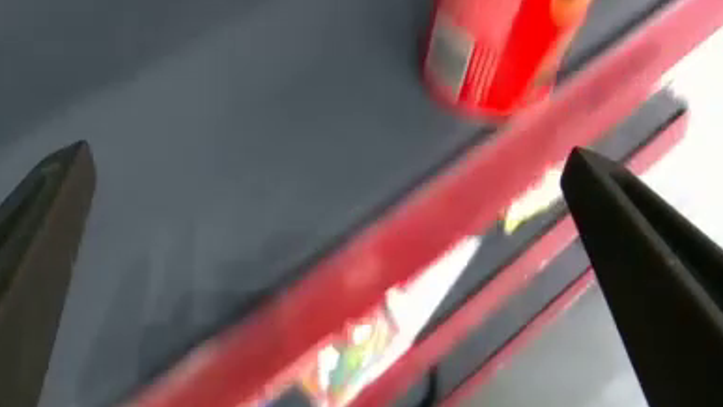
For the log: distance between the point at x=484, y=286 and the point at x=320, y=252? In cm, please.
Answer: 49.8 cm.
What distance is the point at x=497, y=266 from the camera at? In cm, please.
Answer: 74.7 cm.
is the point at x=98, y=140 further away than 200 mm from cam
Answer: Yes.
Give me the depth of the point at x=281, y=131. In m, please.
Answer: 0.300 m.
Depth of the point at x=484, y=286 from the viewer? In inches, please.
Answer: 28.8 in.
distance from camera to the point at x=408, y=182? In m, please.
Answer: 0.288 m.
